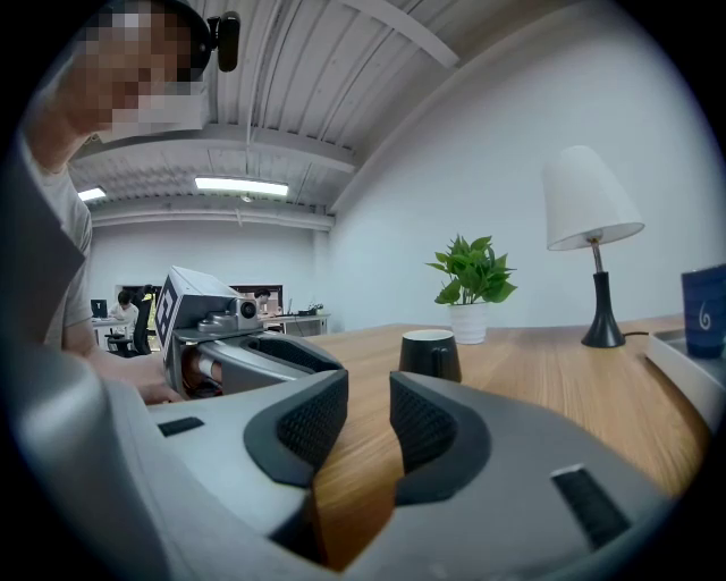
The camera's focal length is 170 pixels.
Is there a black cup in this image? yes
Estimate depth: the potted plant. about 37.6 centimetres
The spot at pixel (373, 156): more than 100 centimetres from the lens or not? yes
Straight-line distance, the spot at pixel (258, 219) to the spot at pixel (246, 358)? about 312.4 centimetres
